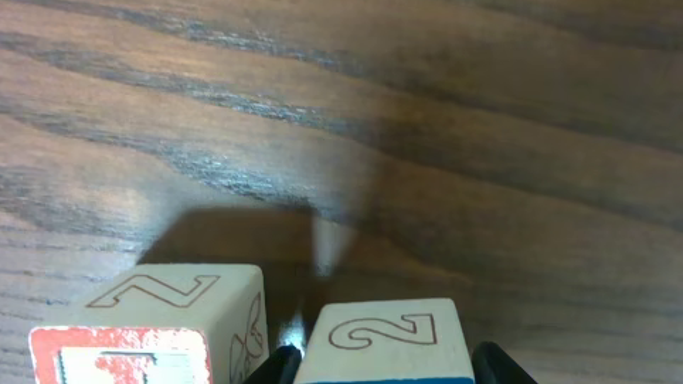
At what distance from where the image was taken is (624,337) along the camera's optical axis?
3.74 inches

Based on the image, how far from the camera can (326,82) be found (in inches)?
3.69

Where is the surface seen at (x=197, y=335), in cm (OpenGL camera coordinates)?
(-2.3, -2.4, -7.7)

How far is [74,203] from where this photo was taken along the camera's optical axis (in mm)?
105

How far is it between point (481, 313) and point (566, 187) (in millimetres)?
33

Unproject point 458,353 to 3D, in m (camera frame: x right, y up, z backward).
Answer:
(0.020, -0.028, -0.078)

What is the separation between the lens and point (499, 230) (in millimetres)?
95

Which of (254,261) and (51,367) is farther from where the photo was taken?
(254,261)

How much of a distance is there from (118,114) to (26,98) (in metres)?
0.020

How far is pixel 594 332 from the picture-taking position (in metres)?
0.096

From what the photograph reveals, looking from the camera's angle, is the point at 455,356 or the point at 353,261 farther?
the point at 353,261

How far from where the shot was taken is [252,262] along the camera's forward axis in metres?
0.102

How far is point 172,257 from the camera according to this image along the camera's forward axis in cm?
10.5

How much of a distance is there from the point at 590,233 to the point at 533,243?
0.039ft

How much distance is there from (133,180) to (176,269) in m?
0.021

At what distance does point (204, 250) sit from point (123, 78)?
0.039 metres

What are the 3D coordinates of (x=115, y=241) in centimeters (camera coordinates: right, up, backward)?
(-5.0, -1.1, -10.6)

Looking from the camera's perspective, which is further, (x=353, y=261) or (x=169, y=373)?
(x=353, y=261)

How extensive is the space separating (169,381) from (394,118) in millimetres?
63

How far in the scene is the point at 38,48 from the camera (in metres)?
0.100

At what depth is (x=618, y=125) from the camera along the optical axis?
3.46 inches
